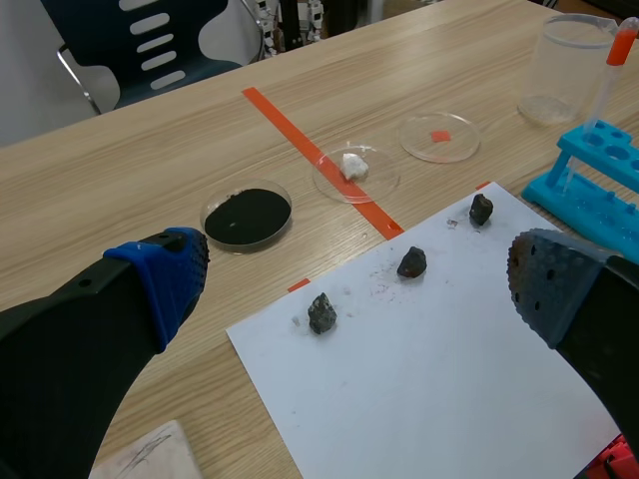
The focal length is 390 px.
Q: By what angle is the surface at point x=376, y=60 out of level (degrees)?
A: 0°.
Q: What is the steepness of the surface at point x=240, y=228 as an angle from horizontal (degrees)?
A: 3°.
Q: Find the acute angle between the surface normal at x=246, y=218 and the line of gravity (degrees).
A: 2°.
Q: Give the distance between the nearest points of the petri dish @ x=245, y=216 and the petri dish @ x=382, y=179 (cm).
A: 3.3 cm.
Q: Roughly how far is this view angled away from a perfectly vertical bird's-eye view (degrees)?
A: 40°.
